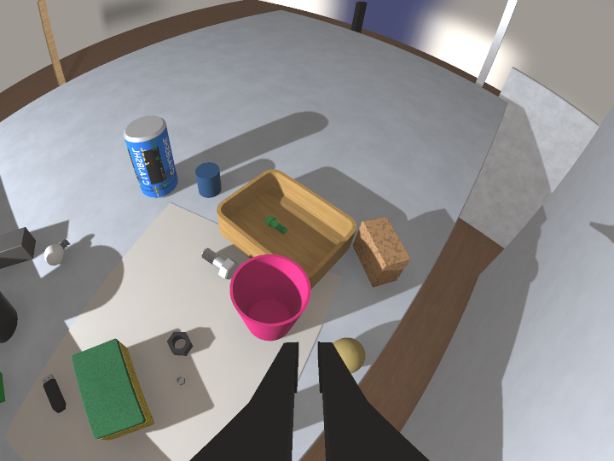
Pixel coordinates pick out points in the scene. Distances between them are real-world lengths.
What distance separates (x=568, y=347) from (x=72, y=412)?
32.16 inches

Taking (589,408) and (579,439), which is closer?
(579,439)

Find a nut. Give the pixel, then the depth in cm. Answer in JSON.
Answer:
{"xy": [178, 378], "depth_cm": 31.6}

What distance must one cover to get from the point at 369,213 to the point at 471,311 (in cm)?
108.1

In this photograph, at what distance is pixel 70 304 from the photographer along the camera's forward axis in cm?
34.7

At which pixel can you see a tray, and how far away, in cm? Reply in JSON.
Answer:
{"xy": [295, 214], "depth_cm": 48.5}

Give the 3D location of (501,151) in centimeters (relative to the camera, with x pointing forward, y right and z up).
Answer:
(136.9, 98.0, 39.8)

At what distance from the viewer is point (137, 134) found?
1.271 ft

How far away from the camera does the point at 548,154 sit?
1.195 metres

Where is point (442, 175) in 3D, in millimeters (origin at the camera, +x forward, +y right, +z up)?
(601, 275, 112)

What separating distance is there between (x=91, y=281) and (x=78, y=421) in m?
0.194

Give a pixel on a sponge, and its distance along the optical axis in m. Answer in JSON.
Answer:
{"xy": [111, 391], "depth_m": 0.264}

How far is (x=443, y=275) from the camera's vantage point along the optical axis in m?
1.511

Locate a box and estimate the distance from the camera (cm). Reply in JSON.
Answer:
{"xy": [380, 251], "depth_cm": 39.3}

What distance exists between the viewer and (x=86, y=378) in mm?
265

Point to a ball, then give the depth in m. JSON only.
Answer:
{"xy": [350, 353], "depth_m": 0.323}

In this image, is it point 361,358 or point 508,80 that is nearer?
point 361,358

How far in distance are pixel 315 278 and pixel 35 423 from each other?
1.380 ft

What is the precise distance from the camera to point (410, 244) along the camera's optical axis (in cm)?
48.0

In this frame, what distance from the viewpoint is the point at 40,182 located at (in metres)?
0.471

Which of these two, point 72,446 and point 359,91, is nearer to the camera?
point 72,446

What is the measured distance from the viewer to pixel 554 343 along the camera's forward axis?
1.662ft

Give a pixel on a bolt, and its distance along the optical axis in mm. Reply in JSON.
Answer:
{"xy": [220, 263], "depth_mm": 398}
